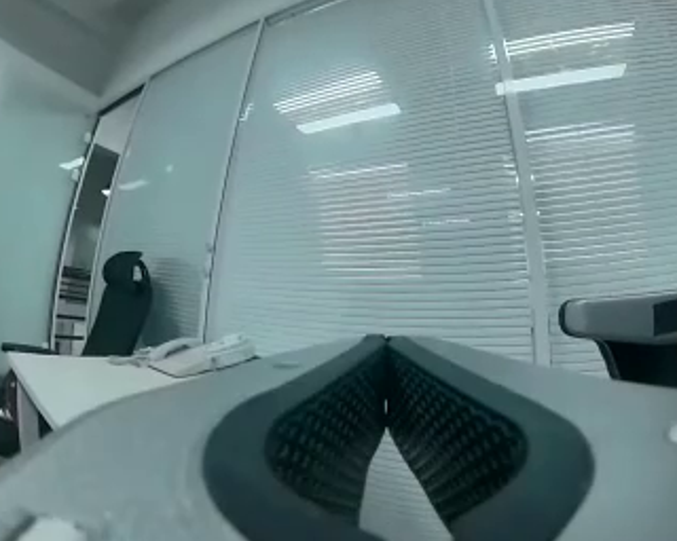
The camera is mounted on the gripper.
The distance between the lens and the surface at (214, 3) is 1.63 m.
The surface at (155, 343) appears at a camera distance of 1.40 m.
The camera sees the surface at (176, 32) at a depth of 1.80 m.
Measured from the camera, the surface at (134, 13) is 2.32 m away.
